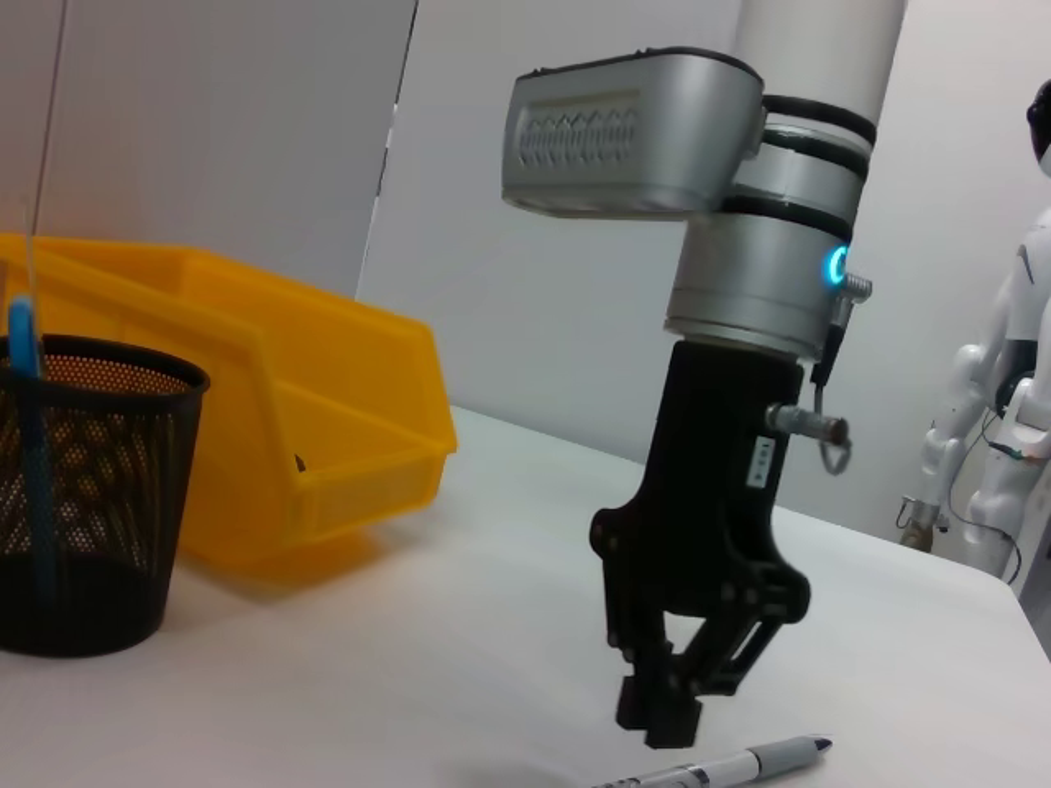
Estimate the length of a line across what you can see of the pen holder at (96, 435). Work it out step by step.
True span ≈ 12.7 cm
Opposite edges: (105, 342), (105, 652)
Span in the image = 652 - 342 = 310 px
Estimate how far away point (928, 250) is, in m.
2.323
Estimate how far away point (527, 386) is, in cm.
89.5
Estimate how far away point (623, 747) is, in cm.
40.2
